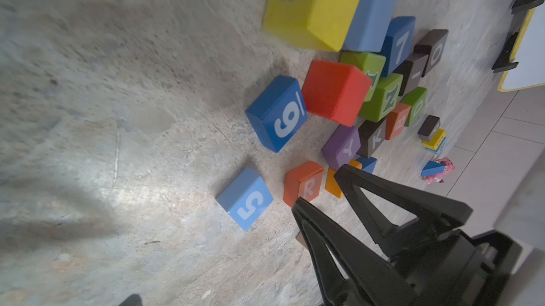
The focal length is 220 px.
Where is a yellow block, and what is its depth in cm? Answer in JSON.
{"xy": [313, 2], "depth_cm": 8.5}
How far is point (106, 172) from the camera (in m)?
0.093
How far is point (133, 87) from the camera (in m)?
0.086
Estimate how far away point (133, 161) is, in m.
0.098
